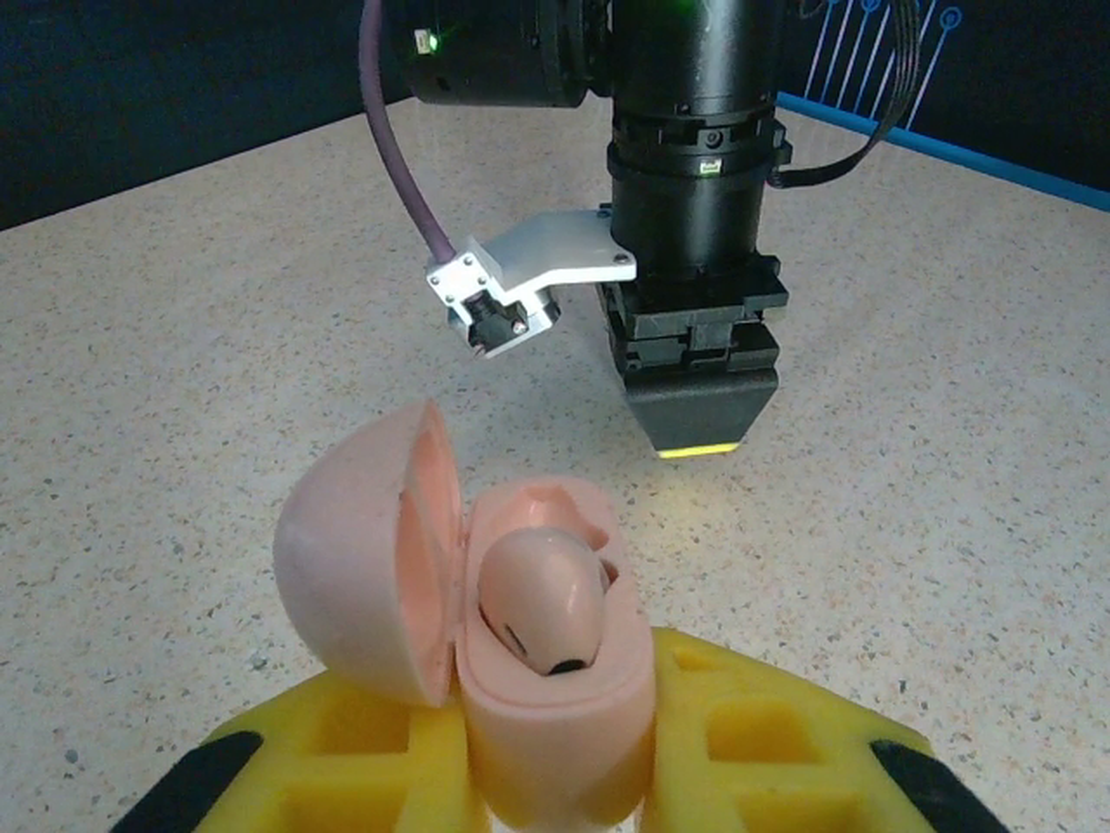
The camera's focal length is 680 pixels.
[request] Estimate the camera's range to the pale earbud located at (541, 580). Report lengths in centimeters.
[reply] Roughly 6.6 centimeters.
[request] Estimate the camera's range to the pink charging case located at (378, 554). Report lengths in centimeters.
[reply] Roughly 5.9 centimeters.
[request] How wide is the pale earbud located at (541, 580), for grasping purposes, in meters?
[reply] The pale earbud located at (541, 580): about 0.013 meters.
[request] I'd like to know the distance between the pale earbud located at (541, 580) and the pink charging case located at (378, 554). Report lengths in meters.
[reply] It's about 0.016 meters.
